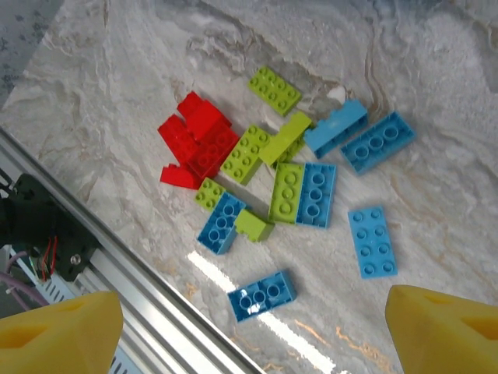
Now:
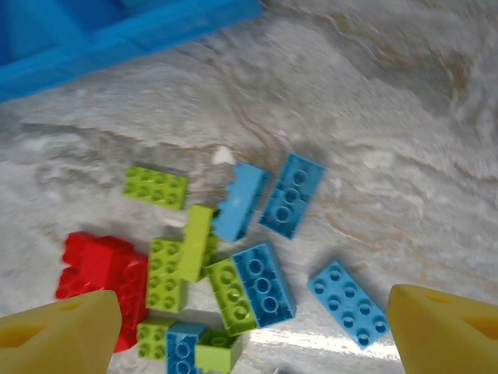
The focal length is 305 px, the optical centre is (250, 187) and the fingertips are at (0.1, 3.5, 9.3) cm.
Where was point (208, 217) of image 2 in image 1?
[306, 125]
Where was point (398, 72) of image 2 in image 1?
out of view
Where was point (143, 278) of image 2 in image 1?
[227, 149]
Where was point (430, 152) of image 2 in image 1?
out of view
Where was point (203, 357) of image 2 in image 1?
[243, 220]
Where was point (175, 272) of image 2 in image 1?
[255, 153]
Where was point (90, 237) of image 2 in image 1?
[206, 101]
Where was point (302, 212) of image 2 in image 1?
[375, 162]
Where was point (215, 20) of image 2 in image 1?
out of view
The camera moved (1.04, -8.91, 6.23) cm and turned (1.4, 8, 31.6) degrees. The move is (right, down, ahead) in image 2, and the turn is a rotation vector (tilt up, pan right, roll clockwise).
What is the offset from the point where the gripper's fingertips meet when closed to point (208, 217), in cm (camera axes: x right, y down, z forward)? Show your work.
In image 1: (306, 125)
Lens distortion: small
Without the rotation = (306, 125) rotated by (-1.4, -8, -31.6) degrees = (227, 124)
Shift in y = 124 - 217 = -93 px
Pixels from centre = 124 - 187 = -63 px
Depth = (focal length × move down - pixels from centre × move ahead) / shift = (305 × (-8.91) - (-63) × 6.23) / (-93) = (-2717.55 - (-392.49)) / (-93) = -2325.06 / (-93) = 25.0 cm
Right of the camera = (x - centre x) × depth / focal length = (208 - 250) × 25.0 / 305 = -3.4 cm
Down from the camera = (y - centre y) × depth / focal length = (217 - 187) × 25.0 / 305 = 2.5 cm
Offset = (right, down, depth) - fingertips = (-3.4, 2.5, 25.0) - (0.1, 3.5, 9.3) = (-3.5, -1.0, 15.7) cm
Between the fingers? no
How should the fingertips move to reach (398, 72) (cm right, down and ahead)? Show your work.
In image 1: out of view, so can't triangulate
Depth by eye ≈ 24.3 cm
Right of the camera ≈ 12.0 cm
Down from the camera ≈ -9.3 cm
Offset = (right, down, depth) - fingertips = (12.0, -9.3, 24.3) - (0.1, 3.5, 9.3) = (11.9, -12.8, 15.0) cm
Between the fingers? no
